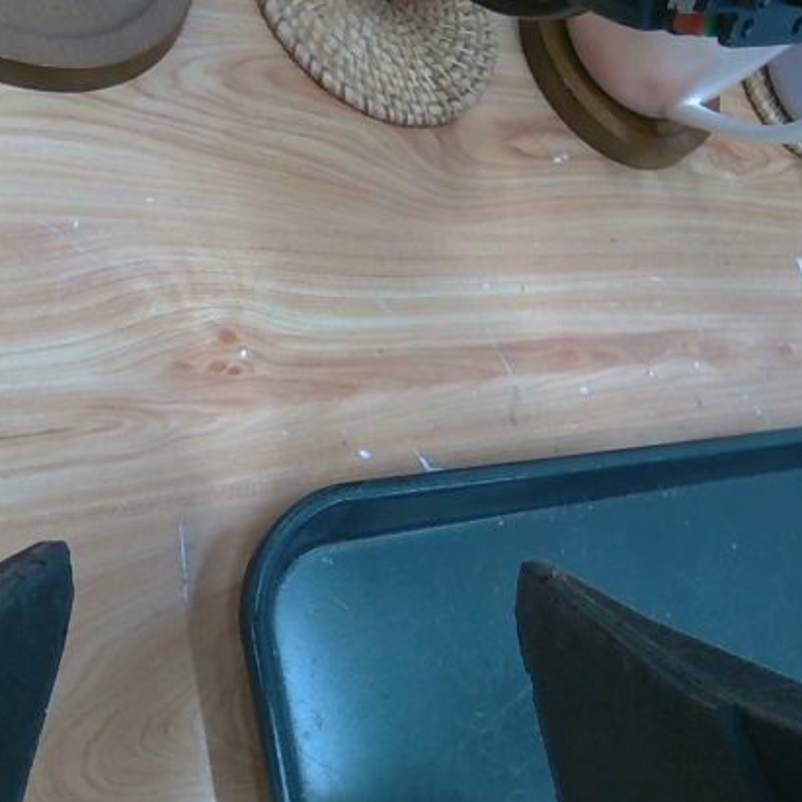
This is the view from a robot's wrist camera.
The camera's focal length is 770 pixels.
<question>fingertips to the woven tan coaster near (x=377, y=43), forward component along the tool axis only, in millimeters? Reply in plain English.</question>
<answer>To be level with the woven tan coaster near (x=377, y=43), the gripper must still advance 227 mm.</answer>
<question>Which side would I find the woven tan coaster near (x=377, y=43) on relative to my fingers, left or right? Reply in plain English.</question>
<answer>To bring the tool in line with the woven tan coaster near (x=377, y=43), nudge it right.</answer>
